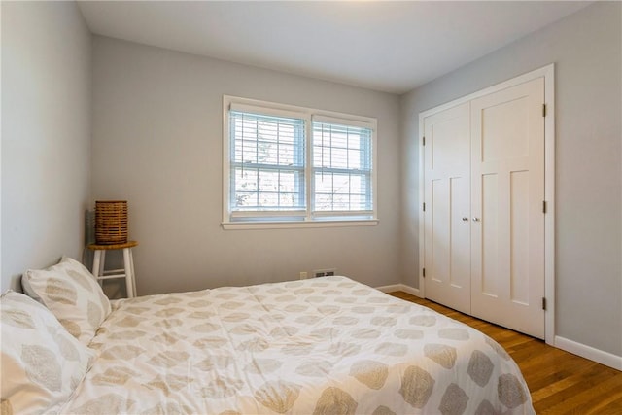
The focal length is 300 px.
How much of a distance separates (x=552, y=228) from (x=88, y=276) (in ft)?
10.5

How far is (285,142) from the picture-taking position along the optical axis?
3178 mm

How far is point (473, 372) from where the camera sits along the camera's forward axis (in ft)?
4.09

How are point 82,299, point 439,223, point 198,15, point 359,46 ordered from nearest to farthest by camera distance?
point 82,299
point 198,15
point 359,46
point 439,223

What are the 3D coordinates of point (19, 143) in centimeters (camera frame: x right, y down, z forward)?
(-128, -28, 134)

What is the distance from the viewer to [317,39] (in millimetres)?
2541

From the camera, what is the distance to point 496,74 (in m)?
2.72

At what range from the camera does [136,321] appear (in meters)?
1.63

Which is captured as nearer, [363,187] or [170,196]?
[170,196]

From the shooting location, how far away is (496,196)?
2732 mm

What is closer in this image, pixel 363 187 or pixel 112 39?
pixel 112 39

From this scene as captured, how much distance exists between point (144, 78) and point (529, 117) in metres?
3.23

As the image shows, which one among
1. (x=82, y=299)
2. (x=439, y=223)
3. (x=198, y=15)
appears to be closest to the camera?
(x=82, y=299)

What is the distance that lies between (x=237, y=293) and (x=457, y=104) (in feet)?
9.04

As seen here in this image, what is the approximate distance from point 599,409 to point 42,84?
338 cm

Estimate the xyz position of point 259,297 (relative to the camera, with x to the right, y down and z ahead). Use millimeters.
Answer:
(-355, 617, 2076)

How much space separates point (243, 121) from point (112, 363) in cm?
231

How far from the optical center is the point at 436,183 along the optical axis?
334cm

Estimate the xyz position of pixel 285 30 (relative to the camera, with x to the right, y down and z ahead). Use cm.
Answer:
(-20, -140, 241)

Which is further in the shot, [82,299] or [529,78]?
[529,78]

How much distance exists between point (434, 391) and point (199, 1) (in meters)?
2.59

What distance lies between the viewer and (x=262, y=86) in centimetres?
306

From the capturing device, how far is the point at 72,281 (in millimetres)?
1533
